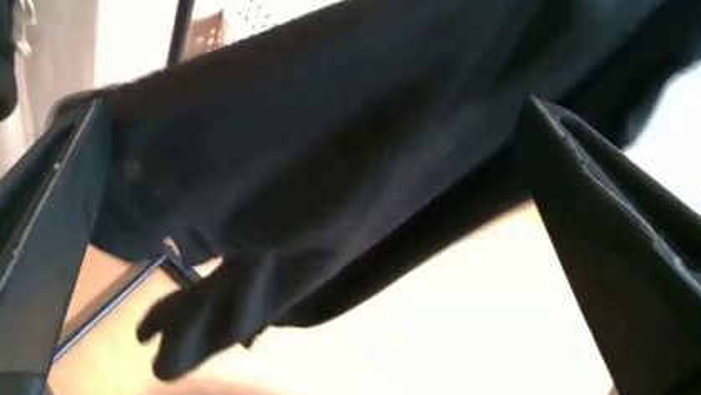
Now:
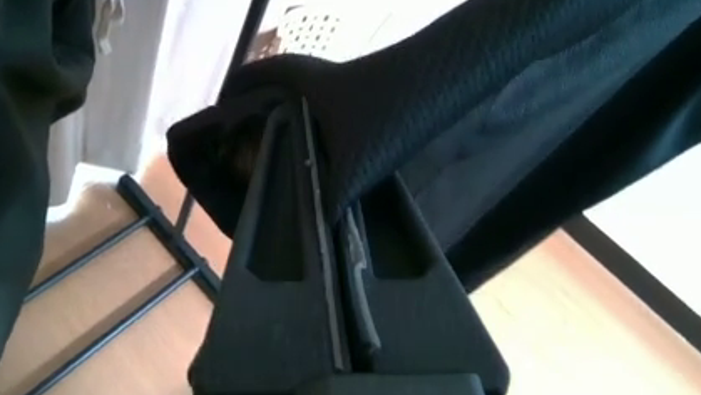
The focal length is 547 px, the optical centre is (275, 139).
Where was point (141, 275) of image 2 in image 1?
[109, 268]
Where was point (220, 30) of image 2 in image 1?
[163, 17]
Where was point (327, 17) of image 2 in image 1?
out of view
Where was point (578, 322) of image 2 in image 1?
[541, 270]
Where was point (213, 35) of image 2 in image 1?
[157, 22]
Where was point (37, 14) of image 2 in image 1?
out of view
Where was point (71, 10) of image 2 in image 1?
out of view
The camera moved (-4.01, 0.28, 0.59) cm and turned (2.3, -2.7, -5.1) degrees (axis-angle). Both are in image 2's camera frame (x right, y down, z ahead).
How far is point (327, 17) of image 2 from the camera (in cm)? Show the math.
In image 1: out of view, so can't triangulate
Estimated depth ≈ 146.4 cm
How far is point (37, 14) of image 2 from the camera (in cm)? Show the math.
In image 1: out of view, so can't triangulate
Estimated depth ≈ 25.0 cm
